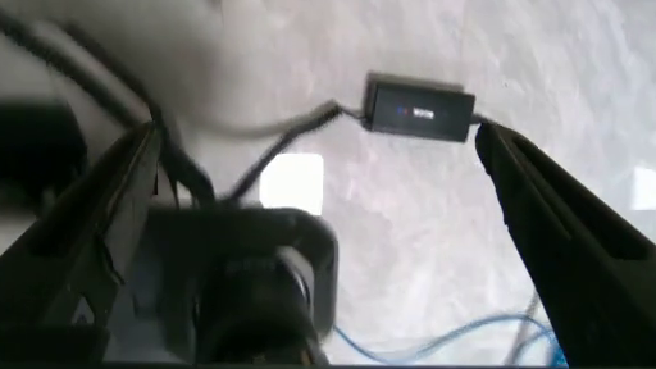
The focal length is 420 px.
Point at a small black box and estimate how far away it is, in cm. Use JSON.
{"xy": [424, 112], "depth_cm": 81.9}
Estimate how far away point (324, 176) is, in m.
0.868
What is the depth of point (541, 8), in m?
0.864
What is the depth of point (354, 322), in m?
0.955
